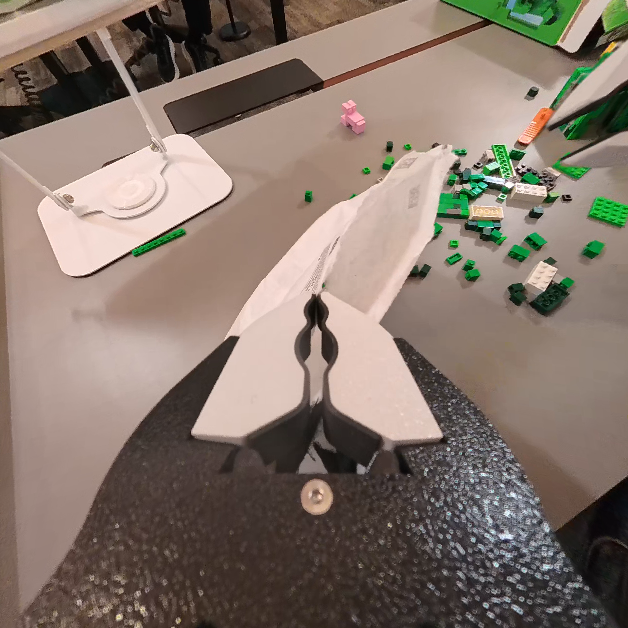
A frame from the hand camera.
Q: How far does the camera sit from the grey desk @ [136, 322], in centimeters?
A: About 27.4 centimeters.
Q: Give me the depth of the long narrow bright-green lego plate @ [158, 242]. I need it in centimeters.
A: About 31.2 centimeters.
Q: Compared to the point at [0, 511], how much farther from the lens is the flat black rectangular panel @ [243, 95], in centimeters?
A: About 22.4 centimeters.
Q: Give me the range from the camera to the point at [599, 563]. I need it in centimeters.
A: About 24.4 centimeters.
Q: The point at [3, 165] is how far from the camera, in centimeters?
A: About 39.6 centimeters.
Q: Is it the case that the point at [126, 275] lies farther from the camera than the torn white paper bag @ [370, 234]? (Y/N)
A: Y.
